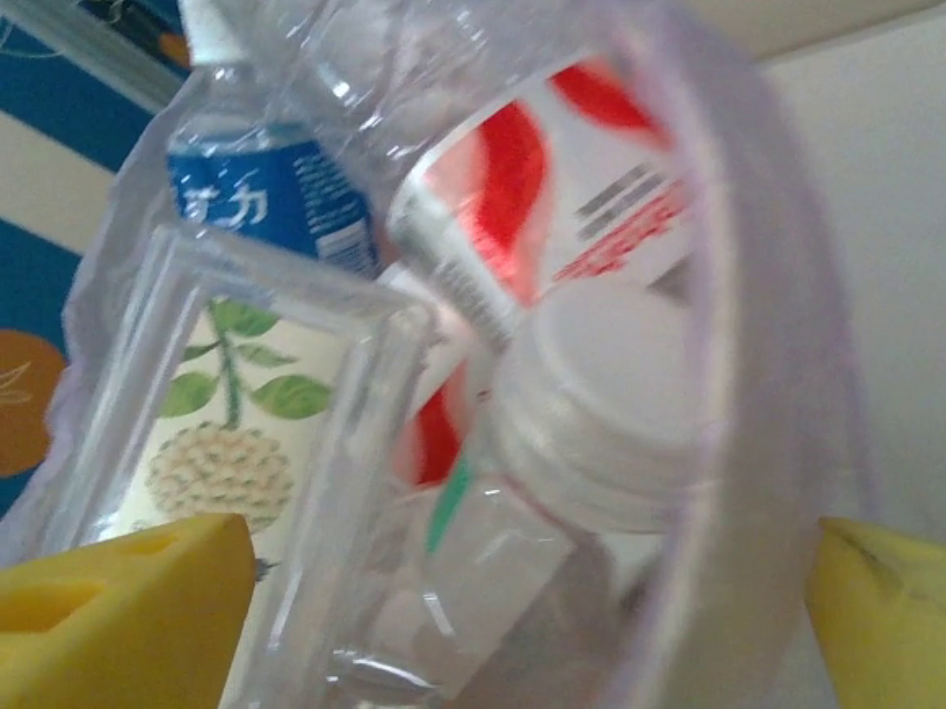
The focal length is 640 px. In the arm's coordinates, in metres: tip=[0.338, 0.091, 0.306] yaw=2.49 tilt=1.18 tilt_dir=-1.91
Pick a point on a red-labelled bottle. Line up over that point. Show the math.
Red-labelled bottle: at (556, 203)
Going straight down, the gripper lands at: (925, 693)
Gap right in the image ≈ 0.009 m, after correcting for the viewing angle (in raw pixels, the point is left of the landing spot)
Gap up in the image ≈ 0.062 m
Image right, in the arm's axes = (cos(yaw), sin(yaw)) = (cos(2.49), sin(2.49)) = (-0.795, 0.606)
Image up, in the arm's axes = (-sin(yaw), cos(yaw)) = (-0.606, -0.795)
Move = gap right * image right + gap up * image up = 0.009 * (-0.795, 0.606) + 0.062 * (-0.606, -0.795) = (-0.045, -0.044) m
New position = tip + move = (0.338, 0.091) + (-0.045, -0.044) = (0.293, 0.047) m
Length of the move = sqrt((-0.045)^2 + (-0.044)^2) = 0.063 m
Lined up before moving (within 0.02 m)? 0.063 >= 0.02, so no
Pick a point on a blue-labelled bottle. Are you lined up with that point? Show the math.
Blue-labelled bottle: at (270, 195)
Going straight down, the gripper lands at: (925, 693)
Gap right in the image ≈ -0.092 m
Gap up in the image ≈ 0.119 m
Image right, in the arm's axes = (cos(yaw), sin(yaw)) = (cos(2.49), sin(2.49)) = (-0.795, 0.606)
Image up, in the arm's axes = (-sin(yaw), cos(yaw)) = (-0.606, -0.795)
Move = gap right * image right + gap up * image up = -0.092 * (-0.795, 0.606) + 0.119 * (-0.606, -0.795) = (0.001, -0.150) m
New position = tip + move = (0.338, 0.091) + (0.001, -0.150) = (0.339, -0.059) m
Length of the move = sqrt(0.001^2 + (-0.150)^2) = 0.150 m
Lined up (within 0.02 m)? 0.150 >= 0.02, so no
